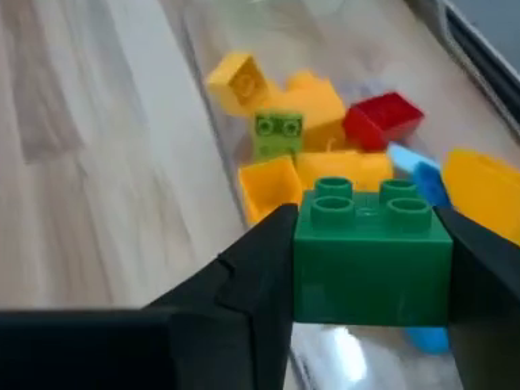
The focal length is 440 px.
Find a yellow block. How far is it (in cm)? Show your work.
Position in the image: (240, 87)
Edge pixels: (218, 101), (258, 68)
Span in pixels = √((258 − 218)² + (101 − 68)²) = 52 px
Real span ≈ 3.6 cm
Depth = focal length × real span ÷ span in pixels = 440 × 3.6 ÷ 52 = 30.5 cm
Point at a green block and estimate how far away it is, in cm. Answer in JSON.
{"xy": [373, 245], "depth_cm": 8.7}
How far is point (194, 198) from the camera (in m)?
0.308
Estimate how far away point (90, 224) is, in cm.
29.1
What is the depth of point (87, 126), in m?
0.333
